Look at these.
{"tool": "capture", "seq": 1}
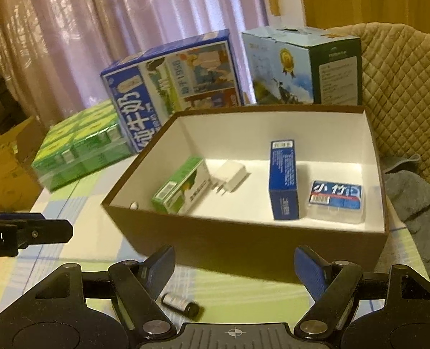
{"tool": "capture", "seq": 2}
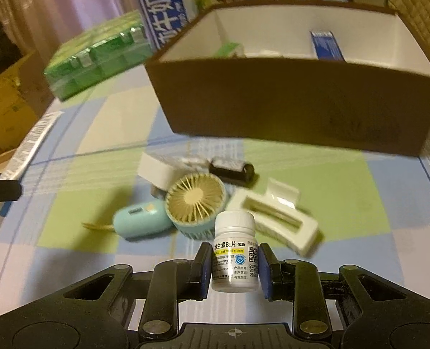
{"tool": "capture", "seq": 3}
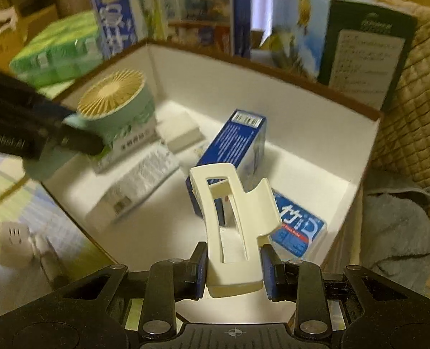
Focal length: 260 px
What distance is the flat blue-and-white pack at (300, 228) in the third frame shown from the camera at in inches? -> approx. 9.8 inches
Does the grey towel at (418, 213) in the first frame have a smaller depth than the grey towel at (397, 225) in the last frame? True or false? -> false
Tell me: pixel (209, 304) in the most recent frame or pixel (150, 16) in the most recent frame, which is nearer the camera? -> pixel (209, 304) in the most recent frame
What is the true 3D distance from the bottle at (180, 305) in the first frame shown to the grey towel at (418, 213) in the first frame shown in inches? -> approx. 24.9 inches
